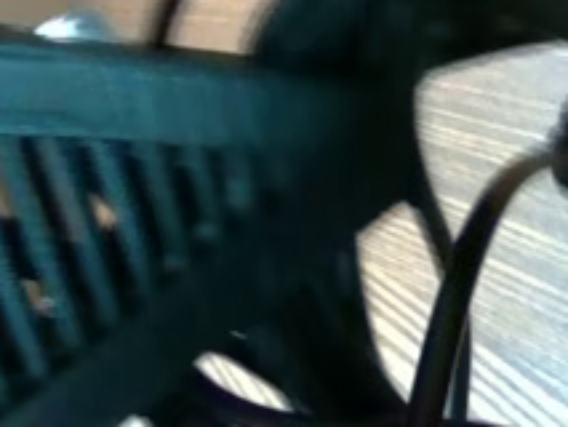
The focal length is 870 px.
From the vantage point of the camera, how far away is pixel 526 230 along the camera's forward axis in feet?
0.769

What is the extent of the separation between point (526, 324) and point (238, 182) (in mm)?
156

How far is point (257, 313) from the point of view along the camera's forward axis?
10.2 centimetres

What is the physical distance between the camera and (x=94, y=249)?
0.097 m

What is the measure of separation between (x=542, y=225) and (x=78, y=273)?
16.1 cm

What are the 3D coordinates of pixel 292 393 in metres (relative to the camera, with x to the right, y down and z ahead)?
(0.001, 0.022, 0.108)

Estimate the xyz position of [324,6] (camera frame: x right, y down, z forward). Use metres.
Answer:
(0.005, -0.024, 0.100)

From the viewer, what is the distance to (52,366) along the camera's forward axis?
0.098 m

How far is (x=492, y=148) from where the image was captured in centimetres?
25.1

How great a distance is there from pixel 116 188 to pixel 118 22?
56.0cm

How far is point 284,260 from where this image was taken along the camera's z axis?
101 millimetres

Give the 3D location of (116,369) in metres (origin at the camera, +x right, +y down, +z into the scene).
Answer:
(-0.018, 0.017, 0.098)

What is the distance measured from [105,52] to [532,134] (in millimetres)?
166

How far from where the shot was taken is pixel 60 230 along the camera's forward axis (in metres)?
0.097

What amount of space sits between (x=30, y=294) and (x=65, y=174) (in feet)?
0.047

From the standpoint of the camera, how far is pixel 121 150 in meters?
0.096

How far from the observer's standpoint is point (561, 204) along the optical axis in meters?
0.223

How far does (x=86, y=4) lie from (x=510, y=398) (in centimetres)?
57.8
